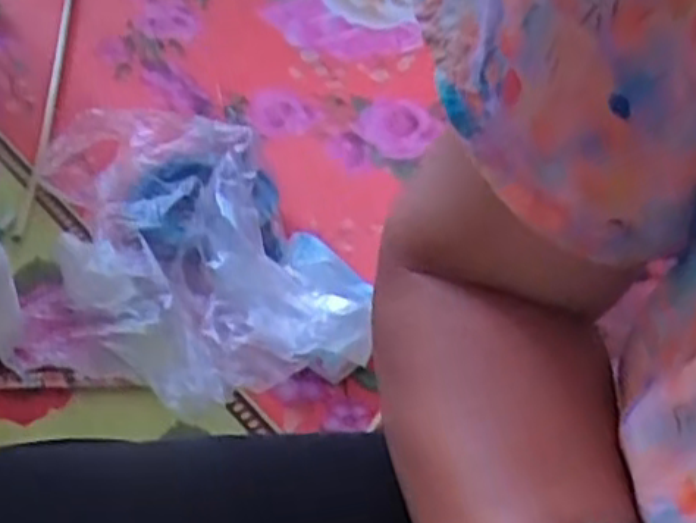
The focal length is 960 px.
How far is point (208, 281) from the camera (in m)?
0.79
